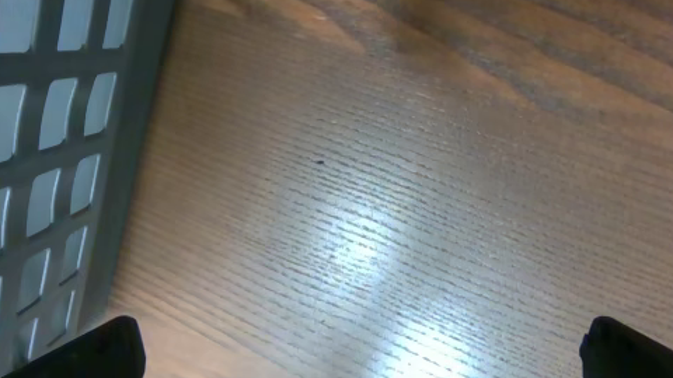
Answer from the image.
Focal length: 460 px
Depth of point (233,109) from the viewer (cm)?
22.5
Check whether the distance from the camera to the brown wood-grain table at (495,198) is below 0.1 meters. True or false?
False.
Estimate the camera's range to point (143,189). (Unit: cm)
25.3
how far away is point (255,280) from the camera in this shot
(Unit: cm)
25.0
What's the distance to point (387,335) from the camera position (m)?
0.237
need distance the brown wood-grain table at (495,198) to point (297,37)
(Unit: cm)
11.6
